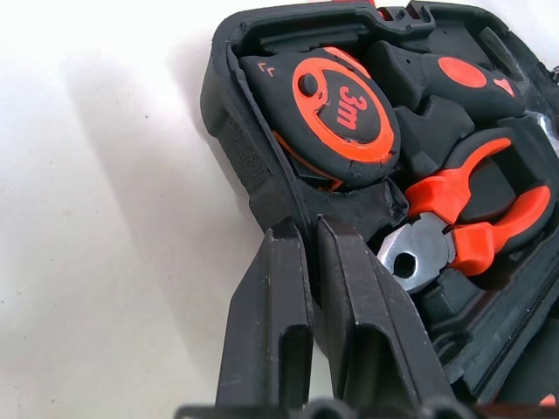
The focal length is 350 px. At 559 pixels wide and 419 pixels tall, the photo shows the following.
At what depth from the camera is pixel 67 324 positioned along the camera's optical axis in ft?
0.314

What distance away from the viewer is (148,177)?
11.7 centimetres

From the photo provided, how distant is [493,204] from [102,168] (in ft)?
0.478

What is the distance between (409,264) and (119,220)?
0.093 m

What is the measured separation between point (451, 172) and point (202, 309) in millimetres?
101

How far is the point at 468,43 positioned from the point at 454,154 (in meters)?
0.094

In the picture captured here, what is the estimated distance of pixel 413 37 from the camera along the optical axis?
0.513 feet

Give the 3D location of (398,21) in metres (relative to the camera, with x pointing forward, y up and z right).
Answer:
(0.155, 0.085, 0.054)

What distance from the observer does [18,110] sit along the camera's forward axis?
107 mm

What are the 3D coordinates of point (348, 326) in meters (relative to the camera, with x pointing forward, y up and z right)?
(0.061, -0.021, 0.012)

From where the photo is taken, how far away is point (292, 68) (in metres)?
0.110

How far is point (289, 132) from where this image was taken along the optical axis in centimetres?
10.2

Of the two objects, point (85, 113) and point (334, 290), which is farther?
point (85, 113)

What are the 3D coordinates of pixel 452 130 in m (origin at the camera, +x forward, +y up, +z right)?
(0.139, 0.032, 0.069)

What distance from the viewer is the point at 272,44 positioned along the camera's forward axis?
0.387ft

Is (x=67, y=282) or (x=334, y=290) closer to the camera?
(x=334, y=290)

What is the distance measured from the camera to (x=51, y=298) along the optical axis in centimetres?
9.6

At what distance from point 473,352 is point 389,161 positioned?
66 mm

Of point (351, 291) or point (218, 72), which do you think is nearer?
point (351, 291)

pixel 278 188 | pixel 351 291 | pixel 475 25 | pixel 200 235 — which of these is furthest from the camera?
pixel 475 25

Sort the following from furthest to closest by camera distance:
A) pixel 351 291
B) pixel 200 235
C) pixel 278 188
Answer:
pixel 200 235 → pixel 278 188 → pixel 351 291

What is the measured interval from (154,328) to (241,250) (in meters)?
0.037

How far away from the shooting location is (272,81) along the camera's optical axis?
4.11 inches
